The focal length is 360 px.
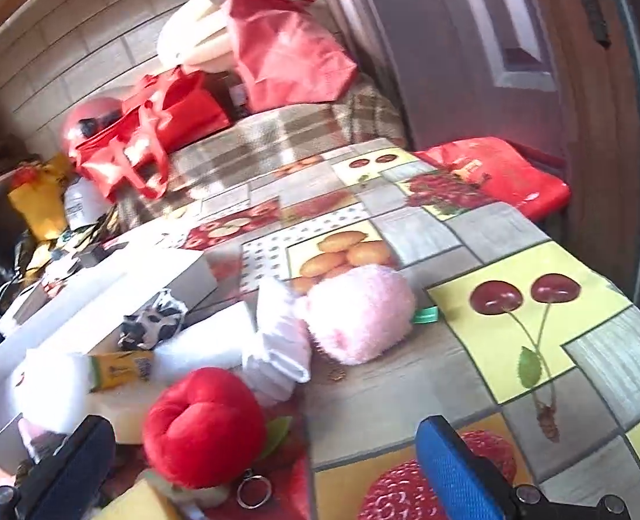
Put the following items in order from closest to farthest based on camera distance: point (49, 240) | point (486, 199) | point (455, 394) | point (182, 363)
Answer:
1. point (455, 394)
2. point (182, 363)
3. point (486, 199)
4. point (49, 240)

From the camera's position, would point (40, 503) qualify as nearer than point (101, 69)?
Yes

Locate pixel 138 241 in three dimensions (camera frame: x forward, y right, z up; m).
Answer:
(0.658, -0.359, 0.045)

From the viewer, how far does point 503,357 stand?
0.184 metres

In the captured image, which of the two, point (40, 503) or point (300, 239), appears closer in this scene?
point (40, 503)

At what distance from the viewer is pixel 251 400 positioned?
0.168 m

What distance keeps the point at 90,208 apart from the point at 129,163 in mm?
272

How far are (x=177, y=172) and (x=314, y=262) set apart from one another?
61.1 centimetres

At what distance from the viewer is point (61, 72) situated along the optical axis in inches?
35.80

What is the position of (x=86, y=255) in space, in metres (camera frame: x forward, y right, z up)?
(0.630, -0.474, 0.023)

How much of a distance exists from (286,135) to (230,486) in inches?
29.21

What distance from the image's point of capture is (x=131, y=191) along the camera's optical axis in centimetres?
82.5

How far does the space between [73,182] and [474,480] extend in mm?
1192

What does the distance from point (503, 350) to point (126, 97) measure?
1.119 m

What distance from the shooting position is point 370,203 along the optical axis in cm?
43.6

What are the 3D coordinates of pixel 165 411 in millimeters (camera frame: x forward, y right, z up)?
(164, -80, -78)

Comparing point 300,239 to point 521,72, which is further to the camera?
point 521,72

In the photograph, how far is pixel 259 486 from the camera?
0.516 feet

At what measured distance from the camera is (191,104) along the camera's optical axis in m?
0.764

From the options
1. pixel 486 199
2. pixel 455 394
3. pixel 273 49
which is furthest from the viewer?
pixel 273 49

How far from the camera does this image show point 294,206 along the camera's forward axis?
0.514 meters

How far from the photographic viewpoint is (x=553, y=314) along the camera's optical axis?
19.5cm

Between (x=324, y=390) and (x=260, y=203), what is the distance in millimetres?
436
